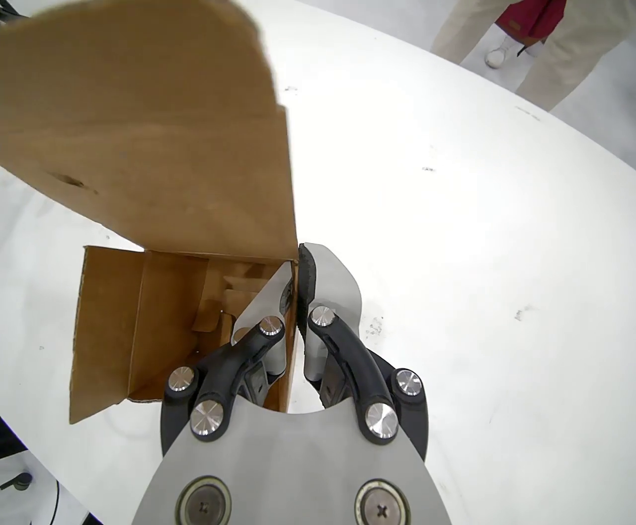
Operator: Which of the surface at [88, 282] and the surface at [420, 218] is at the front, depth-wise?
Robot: the surface at [88, 282]
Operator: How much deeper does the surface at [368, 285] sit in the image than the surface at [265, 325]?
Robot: 12.9 centimetres
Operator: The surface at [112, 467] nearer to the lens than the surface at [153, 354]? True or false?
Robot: false
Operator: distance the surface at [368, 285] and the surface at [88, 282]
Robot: 19.1 centimetres
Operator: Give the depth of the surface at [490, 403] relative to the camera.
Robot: 18.8 centimetres
